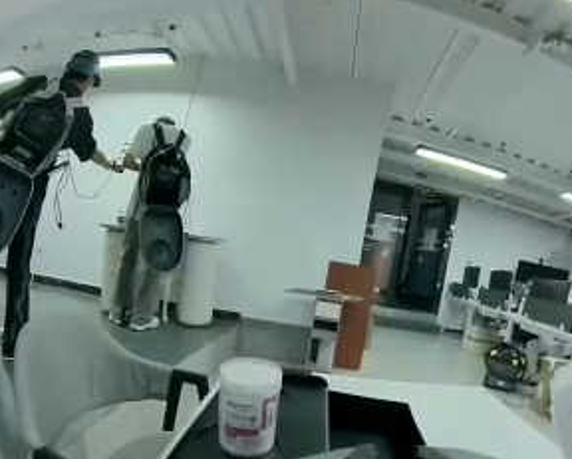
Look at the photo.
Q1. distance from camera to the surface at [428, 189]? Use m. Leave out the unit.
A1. 4.623

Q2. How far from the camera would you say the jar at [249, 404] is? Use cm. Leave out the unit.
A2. 23.6

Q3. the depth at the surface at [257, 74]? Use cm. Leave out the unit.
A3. 324.8

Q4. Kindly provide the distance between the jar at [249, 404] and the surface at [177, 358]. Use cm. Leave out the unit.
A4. 185.1

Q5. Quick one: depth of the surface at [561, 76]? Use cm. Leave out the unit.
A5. 176.9

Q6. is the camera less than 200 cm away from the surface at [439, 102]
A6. no

